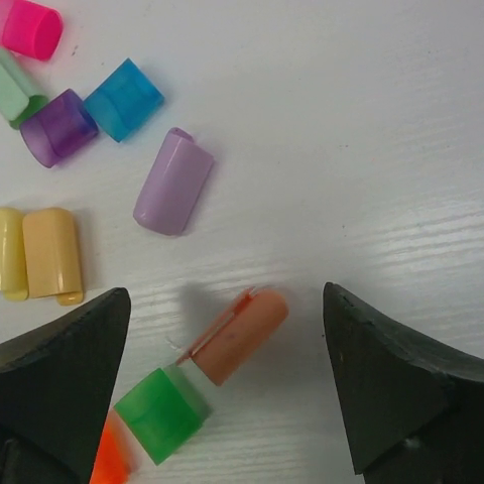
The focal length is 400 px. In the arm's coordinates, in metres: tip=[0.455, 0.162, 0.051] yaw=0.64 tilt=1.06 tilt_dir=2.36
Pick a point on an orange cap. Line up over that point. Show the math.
Orange cap: pixel (111, 454)
Spot straight below the gripper: (238, 297)
Error right in the image ≈ -0.058 m
Error up in the image ≈ -0.066 m
Image right, in the arm's axes = (cos(yaw), sin(yaw)) = (cos(0.64), sin(0.64)) = (0.802, 0.597)
Image up, in the arm's axes = (-sin(yaw), cos(yaw)) = (-0.597, 0.802)
Move = error right × image right + error up × image up = -0.058 × (0.802, 0.597) + (-0.066) × (-0.597, 0.802) = (-0.007, -0.088) m
New position = tip + move = (0.455, 0.162) + (-0.007, -0.088) = (0.448, 0.074) m
Length of the move = √((-0.007)² + (-0.088)²) = 0.088 m
Lined up before moving (within 0.02 m)? 0.088 ≥ 0.02, so no
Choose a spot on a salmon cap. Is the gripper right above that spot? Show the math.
Salmon cap: pixel (239, 338)
Spot straight below the gripper: (238, 297)
Error right in the image ≈ 0.002 m
Error up in the image ≈ -0.015 m
Image right, in the arm's axes = (cos(yaw), sin(yaw)) = (cos(0.64), sin(0.64)) = (0.802, 0.597)
Image up, in the arm's axes = (-sin(yaw), cos(yaw)) = (-0.597, 0.802)
Move = error right × image right + error up × image up = 0.002 × (0.802, 0.597) + (-0.015) × (-0.597, 0.802) = (0.011, -0.011) m
New position = tip + move = (0.455, 0.162) + (0.011, -0.011) = (0.466, 0.151) m
Length of the move = √(0.011² + (-0.011)²) = 0.016 m
Lined up (within 0.02 m)? 0.016 < 0.02, so yes
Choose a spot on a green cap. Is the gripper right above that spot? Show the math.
Green cap: pixel (161, 413)
Spot straight below the gripper: (238, 297)
Error right in the image ≈ -0.031 m
Error up in the image ≈ -0.047 m
Image right, in the arm's axes = (cos(yaw), sin(yaw)) = (cos(0.64), sin(0.64)) = (0.802, 0.597)
Image up, in the arm's axes = (-sin(yaw), cos(yaw)) = (-0.597, 0.802)
Move = error right × image right + error up × image up = -0.031 × (0.802, 0.597) + (-0.047) × (-0.597, 0.802) = (0.003, -0.056) m
New position = tip + move = (0.455, 0.162) + (0.003, -0.056) = (0.458, 0.106) m
Length of the move = √(0.003² + (-0.056)²) = 0.056 m
Lined up (within 0.02 m)? 0.056 ≥ 0.02, so no
